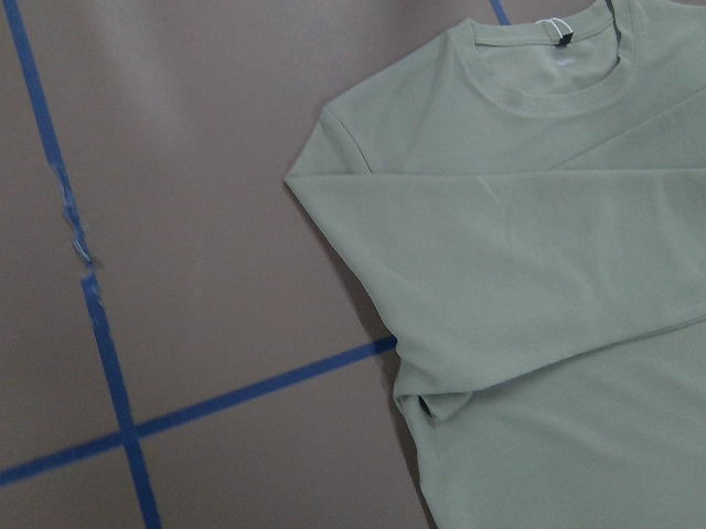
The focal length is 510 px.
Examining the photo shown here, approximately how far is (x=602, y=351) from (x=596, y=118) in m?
0.21

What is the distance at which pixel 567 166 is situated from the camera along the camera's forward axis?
44.8 centimetres

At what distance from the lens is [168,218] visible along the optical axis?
0.37m

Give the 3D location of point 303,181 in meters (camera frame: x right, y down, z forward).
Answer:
(-0.038, -0.067, 0.396)

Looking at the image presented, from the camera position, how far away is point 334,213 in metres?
0.39

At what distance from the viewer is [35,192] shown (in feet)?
1.17

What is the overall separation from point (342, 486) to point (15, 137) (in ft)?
1.10

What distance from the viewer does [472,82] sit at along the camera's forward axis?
1.476ft

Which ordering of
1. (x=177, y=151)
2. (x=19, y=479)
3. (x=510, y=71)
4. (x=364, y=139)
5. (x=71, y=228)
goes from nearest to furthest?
(x=19, y=479) < (x=71, y=228) < (x=177, y=151) < (x=364, y=139) < (x=510, y=71)

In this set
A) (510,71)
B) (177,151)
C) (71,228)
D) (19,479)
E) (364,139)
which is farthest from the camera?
(510,71)

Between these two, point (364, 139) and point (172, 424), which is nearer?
point (172, 424)

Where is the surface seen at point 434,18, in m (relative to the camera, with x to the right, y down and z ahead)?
(0.072, -0.224, 0.460)

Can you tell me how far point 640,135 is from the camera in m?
0.47

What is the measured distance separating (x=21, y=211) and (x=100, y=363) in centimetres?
11.9

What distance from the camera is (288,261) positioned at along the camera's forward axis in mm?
380

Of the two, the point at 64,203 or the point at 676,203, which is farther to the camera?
the point at 676,203

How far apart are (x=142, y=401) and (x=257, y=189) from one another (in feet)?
0.56

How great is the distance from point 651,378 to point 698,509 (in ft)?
0.34

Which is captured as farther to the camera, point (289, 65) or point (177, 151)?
point (289, 65)

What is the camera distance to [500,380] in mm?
372

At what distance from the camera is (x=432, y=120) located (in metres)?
0.43

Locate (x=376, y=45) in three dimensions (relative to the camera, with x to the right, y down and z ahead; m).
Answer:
(0.020, -0.191, 0.440)

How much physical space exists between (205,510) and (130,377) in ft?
0.33
